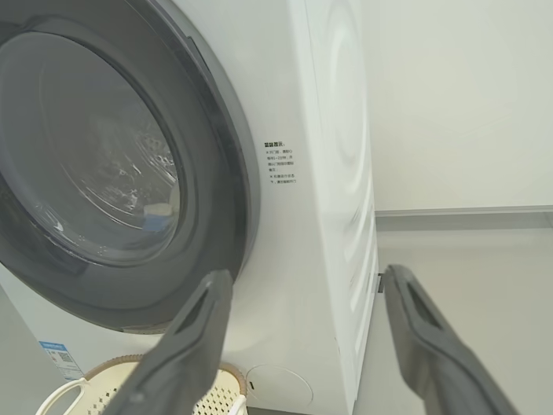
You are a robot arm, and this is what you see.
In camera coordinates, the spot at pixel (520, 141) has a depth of 884 mm.
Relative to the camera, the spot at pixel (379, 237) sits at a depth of 1082 mm.
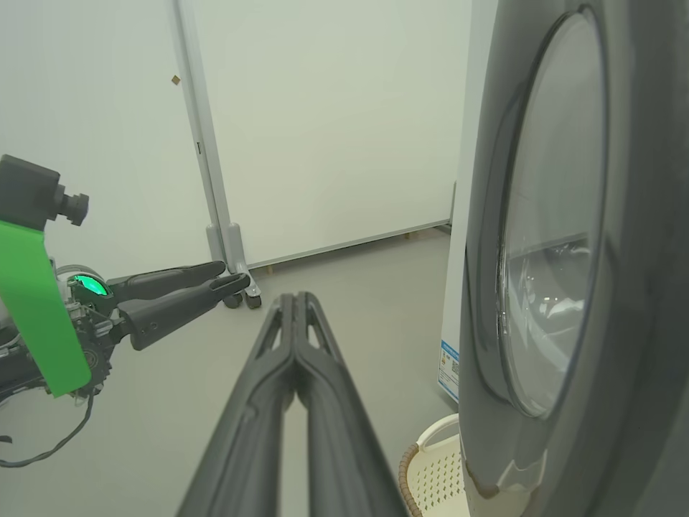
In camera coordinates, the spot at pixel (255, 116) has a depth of 1004 mm.
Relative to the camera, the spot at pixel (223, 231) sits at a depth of 1094 mm.
